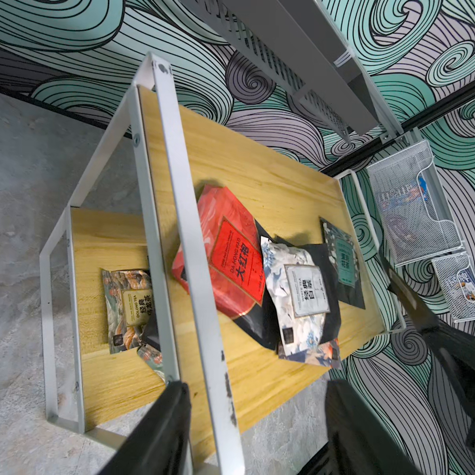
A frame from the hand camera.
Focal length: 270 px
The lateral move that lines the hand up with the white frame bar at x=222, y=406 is 1.5cm left.
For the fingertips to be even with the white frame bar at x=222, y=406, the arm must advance 0.9cm.
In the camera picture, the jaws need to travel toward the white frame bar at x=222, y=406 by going down.
